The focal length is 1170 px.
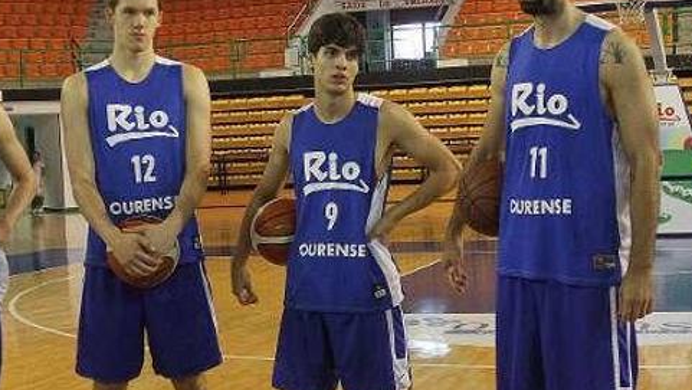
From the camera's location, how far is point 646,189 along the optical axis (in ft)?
10.7

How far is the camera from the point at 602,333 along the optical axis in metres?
3.29

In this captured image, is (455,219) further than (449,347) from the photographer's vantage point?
No

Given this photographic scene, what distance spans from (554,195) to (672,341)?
403 centimetres

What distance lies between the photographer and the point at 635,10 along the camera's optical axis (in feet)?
39.8

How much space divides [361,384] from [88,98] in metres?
1.33

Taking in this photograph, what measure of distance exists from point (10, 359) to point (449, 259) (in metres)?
4.66

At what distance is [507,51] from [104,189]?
142 centimetres

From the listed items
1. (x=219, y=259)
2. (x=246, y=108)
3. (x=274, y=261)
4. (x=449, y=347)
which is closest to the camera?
(x=274, y=261)

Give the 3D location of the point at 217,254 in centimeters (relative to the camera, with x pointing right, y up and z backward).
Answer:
(-138, -64, -1270)

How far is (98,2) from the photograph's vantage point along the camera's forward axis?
24362 mm

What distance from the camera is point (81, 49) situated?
2171 cm

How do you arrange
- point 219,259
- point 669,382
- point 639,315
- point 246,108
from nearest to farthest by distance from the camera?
1. point 639,315
2. point 669,382
3. point 219,259
4. point 246,108

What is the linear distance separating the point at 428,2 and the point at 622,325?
19.1 m

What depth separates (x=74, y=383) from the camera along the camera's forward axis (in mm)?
6808

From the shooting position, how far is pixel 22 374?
7077mm

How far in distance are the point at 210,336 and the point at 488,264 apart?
7.18m

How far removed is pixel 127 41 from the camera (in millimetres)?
3973

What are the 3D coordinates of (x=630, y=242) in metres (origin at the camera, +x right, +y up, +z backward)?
(0.82, -0.14, -3.35)

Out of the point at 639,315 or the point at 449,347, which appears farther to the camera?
the point at 449,347

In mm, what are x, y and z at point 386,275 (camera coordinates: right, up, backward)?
(132, -263, -3818)

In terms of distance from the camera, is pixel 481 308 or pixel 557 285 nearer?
pixel 557 285

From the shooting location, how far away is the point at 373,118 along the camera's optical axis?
3.90 m
